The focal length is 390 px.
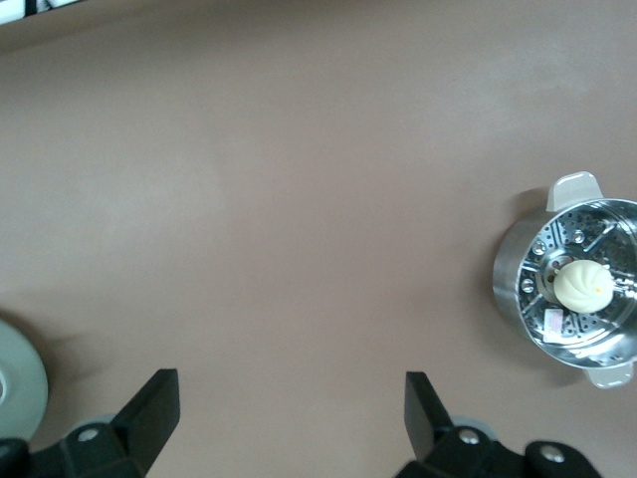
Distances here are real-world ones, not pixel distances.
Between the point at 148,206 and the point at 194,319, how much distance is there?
0.187m

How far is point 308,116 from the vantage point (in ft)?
1.872

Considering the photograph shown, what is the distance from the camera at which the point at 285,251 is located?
590 mm

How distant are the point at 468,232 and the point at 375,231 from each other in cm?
14.2

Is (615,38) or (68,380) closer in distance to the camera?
(615,38)

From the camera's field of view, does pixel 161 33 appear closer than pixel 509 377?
Yes

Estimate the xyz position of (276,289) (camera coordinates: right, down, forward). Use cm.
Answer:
(-6.9, 7.5, 59.7)

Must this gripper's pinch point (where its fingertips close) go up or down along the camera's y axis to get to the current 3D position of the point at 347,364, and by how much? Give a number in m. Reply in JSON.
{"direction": "down", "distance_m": 0.137}

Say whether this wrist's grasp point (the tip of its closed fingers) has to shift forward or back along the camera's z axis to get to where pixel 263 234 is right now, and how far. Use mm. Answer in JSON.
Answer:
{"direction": "forward", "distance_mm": 424}

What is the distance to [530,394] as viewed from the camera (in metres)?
0.615

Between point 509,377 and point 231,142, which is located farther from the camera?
point 509,377

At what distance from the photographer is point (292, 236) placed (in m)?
0.588

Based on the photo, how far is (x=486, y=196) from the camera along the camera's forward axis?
22.93 inches

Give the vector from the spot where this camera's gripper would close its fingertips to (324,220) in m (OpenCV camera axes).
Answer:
(0.017, -0.090, 0.422)

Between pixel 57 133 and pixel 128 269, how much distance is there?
0.228 m

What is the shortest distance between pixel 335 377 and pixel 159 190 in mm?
399

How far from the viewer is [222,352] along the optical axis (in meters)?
0.607

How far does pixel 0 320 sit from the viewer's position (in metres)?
0.596

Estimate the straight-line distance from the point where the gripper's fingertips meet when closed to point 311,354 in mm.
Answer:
460

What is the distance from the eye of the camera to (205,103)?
56.8 cm

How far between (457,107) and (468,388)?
0.440 meters

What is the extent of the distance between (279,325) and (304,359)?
0.069m

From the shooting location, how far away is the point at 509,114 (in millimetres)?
570

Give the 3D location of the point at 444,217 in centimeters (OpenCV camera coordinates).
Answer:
(18.8, -3.5, 58.6)

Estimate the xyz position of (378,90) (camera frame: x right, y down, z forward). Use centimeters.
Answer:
(8.5, -22.2, 56.7)
